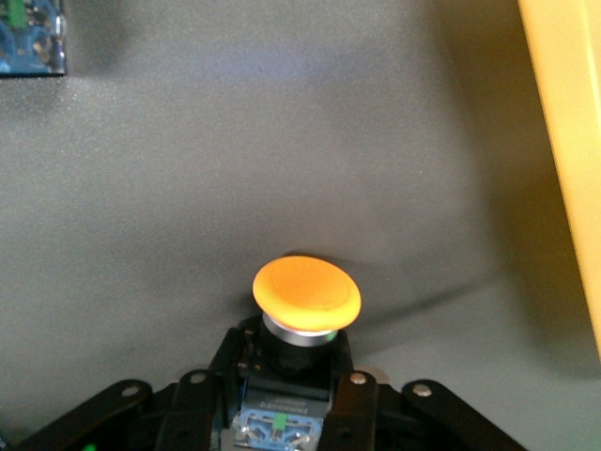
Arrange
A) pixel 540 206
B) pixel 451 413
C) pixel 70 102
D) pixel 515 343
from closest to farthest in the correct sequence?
pixel 451 413 < pixel 70 102 < pixel 540 206 < pixel 515 343

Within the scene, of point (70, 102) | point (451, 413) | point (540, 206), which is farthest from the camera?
point (540, 206)

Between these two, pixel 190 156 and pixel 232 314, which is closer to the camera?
pixel 190 156

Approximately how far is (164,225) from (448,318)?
0.13 m

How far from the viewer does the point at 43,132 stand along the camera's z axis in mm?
124

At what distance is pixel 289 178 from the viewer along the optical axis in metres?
0.14

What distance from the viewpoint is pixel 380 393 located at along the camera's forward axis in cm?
11.5

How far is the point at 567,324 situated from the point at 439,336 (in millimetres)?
60

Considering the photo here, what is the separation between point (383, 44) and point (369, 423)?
11.3cm

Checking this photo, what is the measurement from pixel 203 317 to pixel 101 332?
4.5 centimetres

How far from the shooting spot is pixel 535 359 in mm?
175

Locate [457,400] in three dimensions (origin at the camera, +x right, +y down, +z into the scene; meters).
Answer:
(0.044, 0.050, 0.103)

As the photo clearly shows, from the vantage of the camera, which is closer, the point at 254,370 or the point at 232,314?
the point at 254,370

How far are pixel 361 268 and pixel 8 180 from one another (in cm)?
13.6

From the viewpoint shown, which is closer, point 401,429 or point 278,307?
point 401,429

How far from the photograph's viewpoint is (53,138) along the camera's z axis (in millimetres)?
125

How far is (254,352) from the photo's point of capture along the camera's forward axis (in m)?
0.14

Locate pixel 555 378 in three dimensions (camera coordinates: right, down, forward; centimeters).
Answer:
(12.6, 7.6, 18.0)

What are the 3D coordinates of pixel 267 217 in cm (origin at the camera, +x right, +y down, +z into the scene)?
(-1.4, -0.4, 14.1)

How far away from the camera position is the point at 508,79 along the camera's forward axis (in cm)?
12.4

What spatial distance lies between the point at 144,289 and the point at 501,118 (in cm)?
15.3

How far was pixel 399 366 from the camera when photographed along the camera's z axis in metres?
0.17

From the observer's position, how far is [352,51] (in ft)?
0.39
